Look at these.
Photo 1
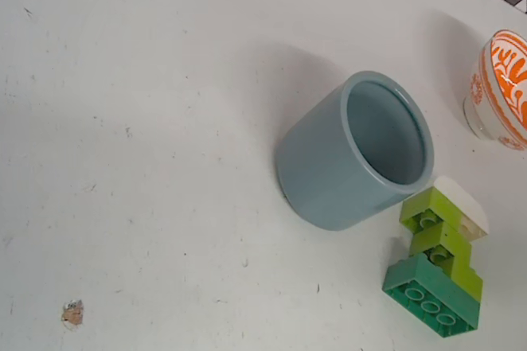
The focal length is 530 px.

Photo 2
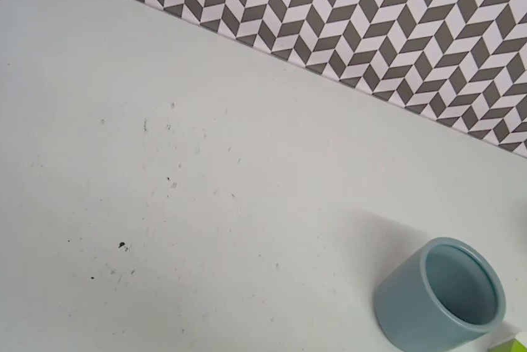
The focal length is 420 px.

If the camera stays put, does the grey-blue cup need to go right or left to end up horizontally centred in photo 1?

left

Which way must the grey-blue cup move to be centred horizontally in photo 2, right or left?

left

